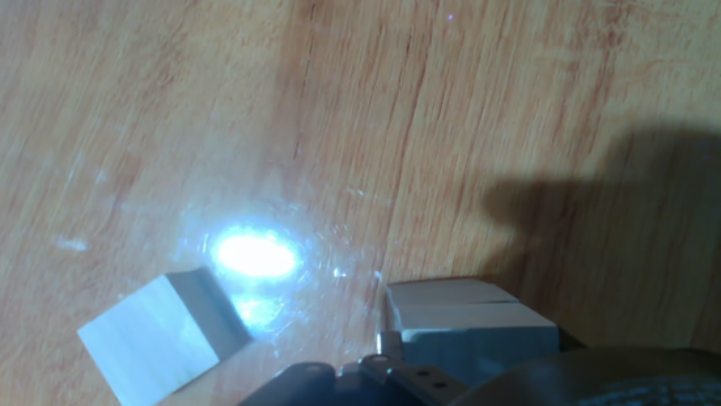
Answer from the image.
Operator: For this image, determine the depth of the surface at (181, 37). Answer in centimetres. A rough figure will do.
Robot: 34 cm.
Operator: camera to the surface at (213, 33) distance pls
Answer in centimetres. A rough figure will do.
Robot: 34 cm.
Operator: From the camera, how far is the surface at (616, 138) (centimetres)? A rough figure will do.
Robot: 34 cm.
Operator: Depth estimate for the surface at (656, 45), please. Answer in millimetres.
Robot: 342 mm.
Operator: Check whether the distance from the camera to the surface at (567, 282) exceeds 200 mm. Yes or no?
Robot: Yes.
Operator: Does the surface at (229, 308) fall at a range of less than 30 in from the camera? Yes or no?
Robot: Yes.
